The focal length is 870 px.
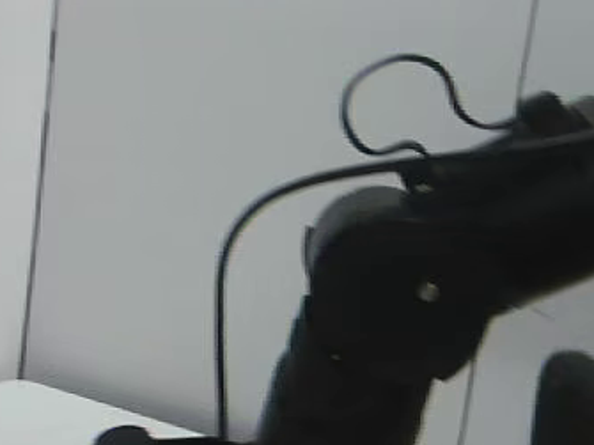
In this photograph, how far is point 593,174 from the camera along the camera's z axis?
0.297 m

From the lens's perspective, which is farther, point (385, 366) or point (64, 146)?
point (64, 146)

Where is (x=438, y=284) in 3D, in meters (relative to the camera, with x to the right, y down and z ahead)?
(0.047, 0.021, 0.300)

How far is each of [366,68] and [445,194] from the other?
403mm

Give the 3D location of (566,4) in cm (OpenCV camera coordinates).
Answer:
(19.6, -16.0, 64.8)

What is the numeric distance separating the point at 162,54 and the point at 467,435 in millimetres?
401

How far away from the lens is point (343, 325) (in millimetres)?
309

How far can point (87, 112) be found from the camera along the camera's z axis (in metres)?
0.766

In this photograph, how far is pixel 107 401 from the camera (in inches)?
31.94

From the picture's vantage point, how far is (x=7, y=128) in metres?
0.735

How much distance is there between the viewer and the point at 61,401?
774 mm

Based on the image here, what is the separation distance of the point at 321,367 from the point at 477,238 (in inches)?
2.91

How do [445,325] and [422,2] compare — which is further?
[422,2]

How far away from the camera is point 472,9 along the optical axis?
66.5 centimetres

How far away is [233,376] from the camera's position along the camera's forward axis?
778 millimetres

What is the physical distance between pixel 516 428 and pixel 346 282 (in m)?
0.461

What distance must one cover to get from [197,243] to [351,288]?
1.539 ft

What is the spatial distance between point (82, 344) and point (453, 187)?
1.896ft

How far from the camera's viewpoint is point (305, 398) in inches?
12.99

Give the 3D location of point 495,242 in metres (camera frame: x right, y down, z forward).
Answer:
(0.066, 0.006, 0.298)
